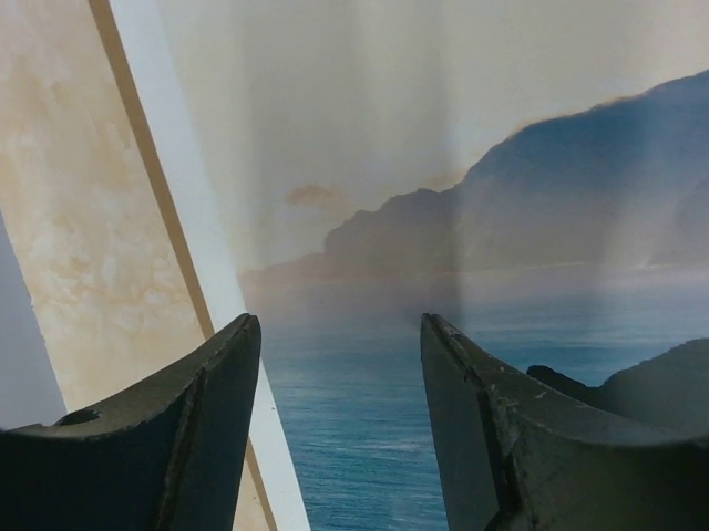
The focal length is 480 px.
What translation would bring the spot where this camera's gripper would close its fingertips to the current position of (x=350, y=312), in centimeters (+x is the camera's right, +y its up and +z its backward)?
(0.3, 0.3, -1.5)

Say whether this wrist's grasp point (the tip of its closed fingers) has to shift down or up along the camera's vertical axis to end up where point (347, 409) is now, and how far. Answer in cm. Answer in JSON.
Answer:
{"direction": "down", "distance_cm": 3.4}

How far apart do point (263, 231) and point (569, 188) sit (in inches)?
3.83

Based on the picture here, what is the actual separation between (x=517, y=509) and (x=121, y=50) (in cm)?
18.0

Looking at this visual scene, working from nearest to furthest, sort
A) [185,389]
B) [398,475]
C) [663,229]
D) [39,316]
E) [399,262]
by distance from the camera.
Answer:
[185,389]
[663,229]
[399,262]
[398,475]
[39,316]

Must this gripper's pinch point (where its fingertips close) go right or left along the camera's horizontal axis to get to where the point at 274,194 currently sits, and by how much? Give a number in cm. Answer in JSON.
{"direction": "left", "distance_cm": 2.3}

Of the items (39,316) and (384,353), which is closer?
(384,353)

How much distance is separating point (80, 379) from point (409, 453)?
16.1 cm

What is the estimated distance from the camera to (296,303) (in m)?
0.170

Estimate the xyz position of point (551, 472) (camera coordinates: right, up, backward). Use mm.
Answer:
(24, -26, -60)

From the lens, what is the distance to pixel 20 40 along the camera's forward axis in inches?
6.99

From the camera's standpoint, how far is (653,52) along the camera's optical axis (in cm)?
11.5

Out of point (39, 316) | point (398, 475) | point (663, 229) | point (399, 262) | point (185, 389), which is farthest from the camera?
point (39, 316)

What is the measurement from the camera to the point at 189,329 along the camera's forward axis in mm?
191

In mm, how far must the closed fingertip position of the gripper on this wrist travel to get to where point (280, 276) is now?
34

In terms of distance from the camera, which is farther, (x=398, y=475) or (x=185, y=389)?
(x=398, y=475)

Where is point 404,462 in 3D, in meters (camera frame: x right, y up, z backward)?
(0.018, -0.072, -0.174)

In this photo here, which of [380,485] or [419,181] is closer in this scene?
[419,181]

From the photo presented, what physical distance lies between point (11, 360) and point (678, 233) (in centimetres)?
32.2

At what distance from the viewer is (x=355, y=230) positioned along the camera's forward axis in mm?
155

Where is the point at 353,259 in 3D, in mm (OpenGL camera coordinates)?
(0, 2, -158)

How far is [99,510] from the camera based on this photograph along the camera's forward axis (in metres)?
0.056

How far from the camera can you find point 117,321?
0.204 m

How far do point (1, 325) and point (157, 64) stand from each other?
197 millimetres

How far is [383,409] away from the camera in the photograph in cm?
17.0

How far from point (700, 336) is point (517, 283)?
0.049 m

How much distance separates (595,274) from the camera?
0.135 m
